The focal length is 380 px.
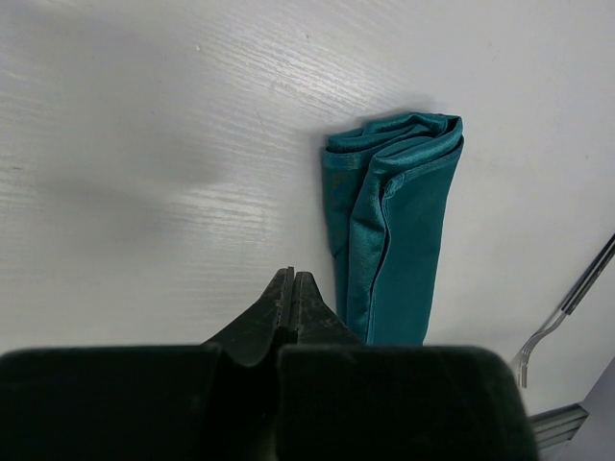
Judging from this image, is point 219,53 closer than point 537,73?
Yes

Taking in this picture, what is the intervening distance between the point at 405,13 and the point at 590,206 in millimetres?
299

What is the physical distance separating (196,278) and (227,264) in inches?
0.69

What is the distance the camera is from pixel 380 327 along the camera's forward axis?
0.261m

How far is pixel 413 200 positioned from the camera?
217mm

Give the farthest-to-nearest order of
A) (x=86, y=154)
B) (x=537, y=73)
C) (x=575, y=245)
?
1. (x=575, y=245)
2. (x=537, y=73)
3. (x=86, y=154)

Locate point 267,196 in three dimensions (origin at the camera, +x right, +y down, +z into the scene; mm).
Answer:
(-22, -21, 199)

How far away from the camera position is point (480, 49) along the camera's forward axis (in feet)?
0.726

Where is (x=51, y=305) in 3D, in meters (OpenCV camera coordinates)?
(-0.120, 0.032, 0.172)

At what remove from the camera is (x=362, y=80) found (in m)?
0.195

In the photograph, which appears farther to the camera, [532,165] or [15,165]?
[532,165]

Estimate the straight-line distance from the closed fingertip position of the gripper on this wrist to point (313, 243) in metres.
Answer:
0.078

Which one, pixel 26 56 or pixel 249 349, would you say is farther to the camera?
pixel 26 56

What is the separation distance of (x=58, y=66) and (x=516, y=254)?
1.169 ft

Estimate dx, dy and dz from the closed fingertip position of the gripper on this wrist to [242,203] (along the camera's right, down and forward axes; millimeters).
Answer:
(-29, -33, 44)

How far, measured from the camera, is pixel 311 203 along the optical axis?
8.39 inches

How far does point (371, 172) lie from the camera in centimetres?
18.5

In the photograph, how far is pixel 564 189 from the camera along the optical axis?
1.085ft

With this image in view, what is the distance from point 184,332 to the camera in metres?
0.211

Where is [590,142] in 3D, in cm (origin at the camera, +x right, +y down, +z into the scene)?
(23.9, -8.0, 31.7)

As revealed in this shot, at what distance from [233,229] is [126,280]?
5.8cm

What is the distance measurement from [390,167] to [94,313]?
0.162 metres

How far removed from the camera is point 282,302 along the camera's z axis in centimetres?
10.6

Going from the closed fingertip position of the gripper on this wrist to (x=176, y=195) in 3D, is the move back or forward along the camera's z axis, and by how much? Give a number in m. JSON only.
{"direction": "forward", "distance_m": 0.027}

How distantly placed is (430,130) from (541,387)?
0.501 meters

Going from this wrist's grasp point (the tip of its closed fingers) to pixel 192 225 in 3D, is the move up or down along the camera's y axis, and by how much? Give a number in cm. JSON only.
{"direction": "up", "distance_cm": 2.2}

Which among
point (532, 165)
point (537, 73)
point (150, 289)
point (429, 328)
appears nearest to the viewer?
point (150, 289)
